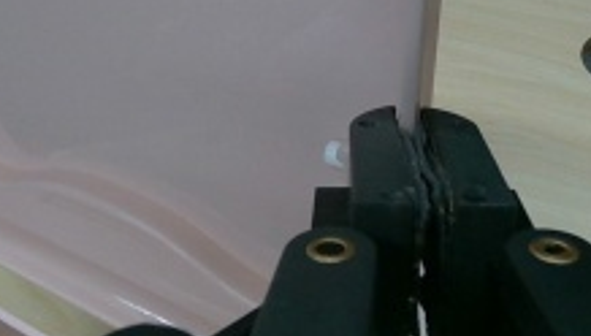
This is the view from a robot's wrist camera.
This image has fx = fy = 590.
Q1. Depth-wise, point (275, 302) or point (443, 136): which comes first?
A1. point (275, 302)

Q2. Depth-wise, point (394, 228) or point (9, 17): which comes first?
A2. point (394, 228)

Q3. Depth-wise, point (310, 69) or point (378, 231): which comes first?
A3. point (378, 231)

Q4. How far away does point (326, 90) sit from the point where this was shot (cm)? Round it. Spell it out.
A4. sixteen centimetres

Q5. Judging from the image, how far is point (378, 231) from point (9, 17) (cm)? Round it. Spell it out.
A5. eighteen centimetres

